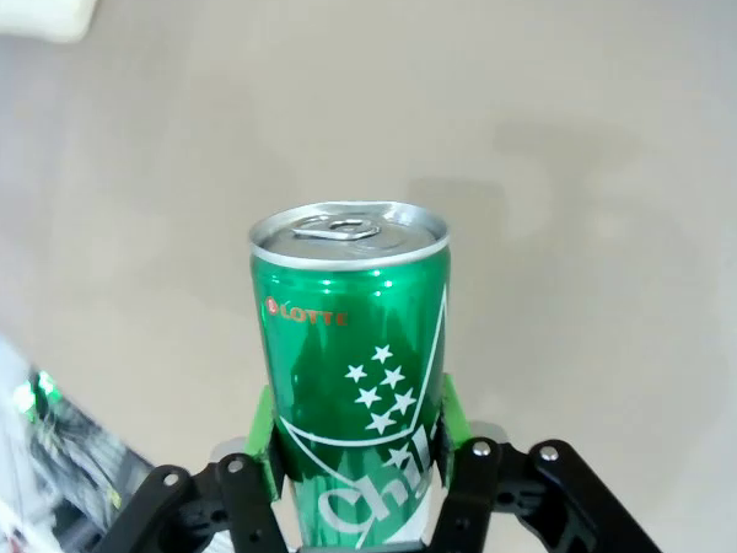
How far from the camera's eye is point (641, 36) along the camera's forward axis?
0.585ft

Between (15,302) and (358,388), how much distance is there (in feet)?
1.474

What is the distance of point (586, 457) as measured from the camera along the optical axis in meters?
0.250

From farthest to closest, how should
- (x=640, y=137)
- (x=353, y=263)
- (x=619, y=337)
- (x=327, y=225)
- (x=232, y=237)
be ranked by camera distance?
(x=232, y=237) → (x=619, y=337) → (x=640, y=137) → (x=327, y=225) → (x=353, y=263)

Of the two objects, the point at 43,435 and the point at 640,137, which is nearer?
the point at 640,137

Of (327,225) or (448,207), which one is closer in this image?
(327,225)

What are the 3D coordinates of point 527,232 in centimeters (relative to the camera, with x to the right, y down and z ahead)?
(8.5, -2.4, 22.5)

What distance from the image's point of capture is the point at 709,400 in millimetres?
219

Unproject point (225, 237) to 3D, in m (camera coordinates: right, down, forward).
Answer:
(-0.091, -0.025, 0.270)

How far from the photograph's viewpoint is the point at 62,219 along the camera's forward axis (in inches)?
12.05

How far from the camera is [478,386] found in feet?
0.837

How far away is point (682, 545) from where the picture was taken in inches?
9.75

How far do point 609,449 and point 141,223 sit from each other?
35.7 cm

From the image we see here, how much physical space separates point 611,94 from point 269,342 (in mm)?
208

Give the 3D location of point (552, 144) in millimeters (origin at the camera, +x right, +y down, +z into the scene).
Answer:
(95, -69, 209)

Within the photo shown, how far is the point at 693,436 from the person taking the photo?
22.7cm

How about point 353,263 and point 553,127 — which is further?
point 553,127

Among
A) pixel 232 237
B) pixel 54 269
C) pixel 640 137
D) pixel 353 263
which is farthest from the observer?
pixel 54 269

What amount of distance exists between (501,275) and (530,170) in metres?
0.060

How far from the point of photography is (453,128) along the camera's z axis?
0.220m

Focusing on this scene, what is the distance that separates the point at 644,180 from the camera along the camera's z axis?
0.658 feet

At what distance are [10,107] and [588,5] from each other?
18.40 inches

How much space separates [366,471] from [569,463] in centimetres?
5.1
